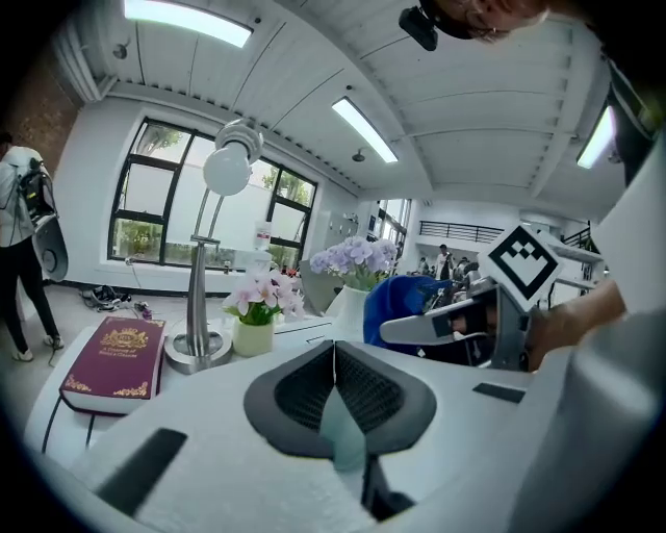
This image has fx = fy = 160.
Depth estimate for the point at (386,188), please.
It's about 328.9 cm away.
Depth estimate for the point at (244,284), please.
It's about 29.1 cm away.
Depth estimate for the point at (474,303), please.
It's about 10.7 cm away.
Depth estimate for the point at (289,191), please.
It's about 292.8 cm away.
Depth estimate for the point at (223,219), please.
It's about 224.4 cm away.
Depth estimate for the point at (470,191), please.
It's about 219.0 cm away.
